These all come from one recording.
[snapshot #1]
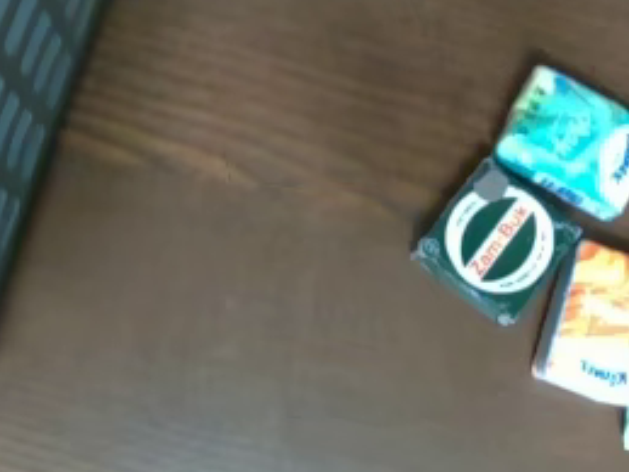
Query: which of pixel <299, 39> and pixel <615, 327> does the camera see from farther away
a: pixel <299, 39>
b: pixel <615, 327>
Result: a
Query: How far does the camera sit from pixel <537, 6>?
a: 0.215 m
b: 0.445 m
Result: b
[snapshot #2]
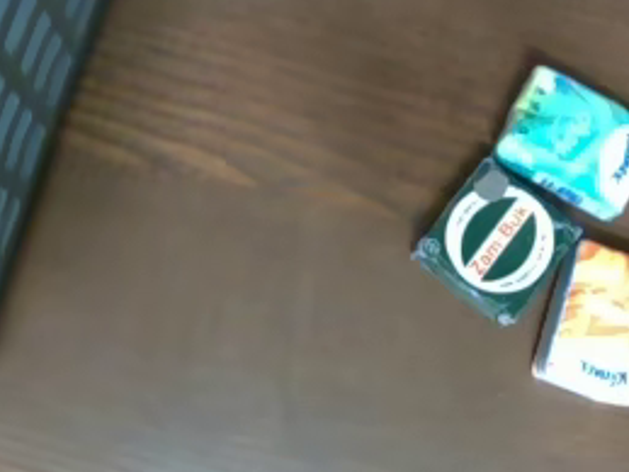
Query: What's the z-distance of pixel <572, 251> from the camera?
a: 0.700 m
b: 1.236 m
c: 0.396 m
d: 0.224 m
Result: c
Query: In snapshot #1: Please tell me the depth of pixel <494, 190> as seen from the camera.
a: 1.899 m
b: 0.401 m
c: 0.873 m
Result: b
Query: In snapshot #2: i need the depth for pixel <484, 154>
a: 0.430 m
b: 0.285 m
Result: a
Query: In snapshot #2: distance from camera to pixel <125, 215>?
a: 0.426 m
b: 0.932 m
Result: a
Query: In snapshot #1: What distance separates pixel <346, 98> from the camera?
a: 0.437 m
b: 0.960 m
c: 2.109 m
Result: a
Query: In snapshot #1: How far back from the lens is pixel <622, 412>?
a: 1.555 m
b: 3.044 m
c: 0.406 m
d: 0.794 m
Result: c
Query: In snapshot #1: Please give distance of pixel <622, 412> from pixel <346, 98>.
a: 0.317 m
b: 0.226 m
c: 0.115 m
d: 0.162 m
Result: b
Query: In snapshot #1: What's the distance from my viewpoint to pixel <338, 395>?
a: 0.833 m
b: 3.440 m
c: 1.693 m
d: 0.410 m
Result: d
